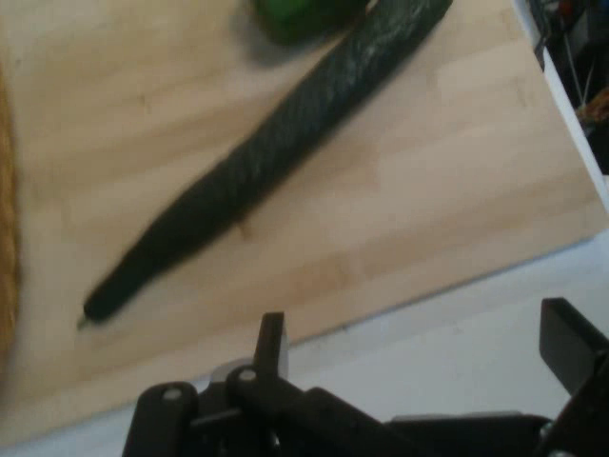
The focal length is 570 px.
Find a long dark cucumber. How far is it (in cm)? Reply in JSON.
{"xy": [267, 151], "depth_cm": 35.9}
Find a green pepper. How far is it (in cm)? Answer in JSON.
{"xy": [294, 14], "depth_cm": 35.9}
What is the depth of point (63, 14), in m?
0.41
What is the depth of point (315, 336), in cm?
36.2
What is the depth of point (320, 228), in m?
0.37
